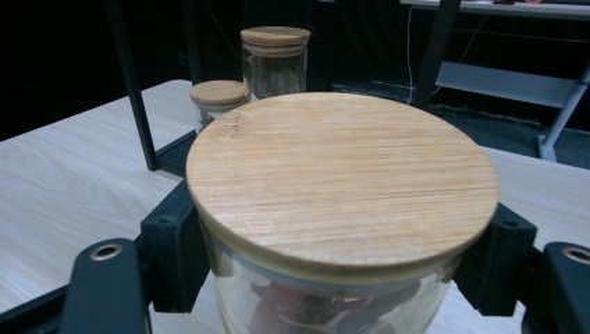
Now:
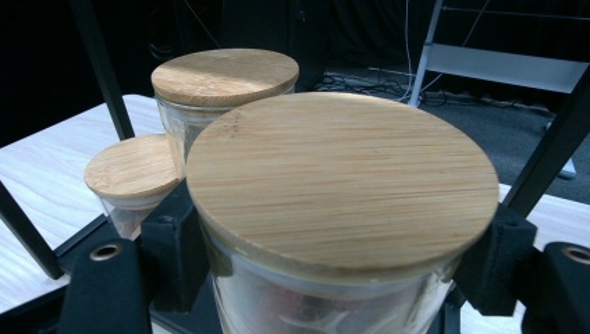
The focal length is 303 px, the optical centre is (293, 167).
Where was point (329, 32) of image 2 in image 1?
[337, 48]
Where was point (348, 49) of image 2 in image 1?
[355, 64]
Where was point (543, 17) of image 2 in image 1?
[531, 38]
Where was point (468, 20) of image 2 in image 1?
[464, 39]
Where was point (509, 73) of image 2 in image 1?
[502, 87]
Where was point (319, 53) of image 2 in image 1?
[328, 66]
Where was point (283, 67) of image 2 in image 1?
[302, 32]
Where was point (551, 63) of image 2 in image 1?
[539, 79]
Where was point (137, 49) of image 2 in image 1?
[166, 56]
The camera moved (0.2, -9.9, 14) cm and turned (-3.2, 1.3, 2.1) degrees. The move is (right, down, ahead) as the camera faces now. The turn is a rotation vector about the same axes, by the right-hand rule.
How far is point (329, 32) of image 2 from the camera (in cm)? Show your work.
Match in image 1: (337, 48)
Lens distortion: small
With the camera's turn undone = (337, 48) rotated by (3.2, -1.3, -2.1) degrees = (326, 27)
Disparity in y = 27 - 32 = -5 px, too small to triangulate
Depth ~ 201.1 cm
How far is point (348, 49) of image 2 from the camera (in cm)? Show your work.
Match in image 1: (355, 64)
Lens distortion: small
With the camera's turn undone = (355, 64) rotated by (3.2, -1.3, -2.1) degrees = (345, 43)
Disparity in y = 43 - 49 = -6 px, too small to triangulate
Depth ~ 206.3 cm
